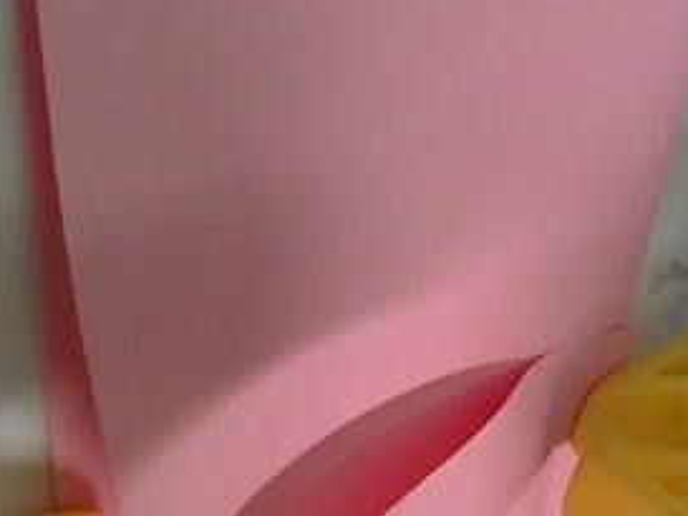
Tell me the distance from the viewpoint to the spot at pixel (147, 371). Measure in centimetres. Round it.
roughly 9 centimetres
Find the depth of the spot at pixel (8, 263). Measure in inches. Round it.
roughly 3 inches
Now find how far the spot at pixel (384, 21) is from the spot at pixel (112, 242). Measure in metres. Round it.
roughly 0.03 metres
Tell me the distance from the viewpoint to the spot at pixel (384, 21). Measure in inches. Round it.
roughly 4 inches
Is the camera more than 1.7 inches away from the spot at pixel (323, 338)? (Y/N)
Y
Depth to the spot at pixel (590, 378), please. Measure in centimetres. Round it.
roughly 15 centimetres
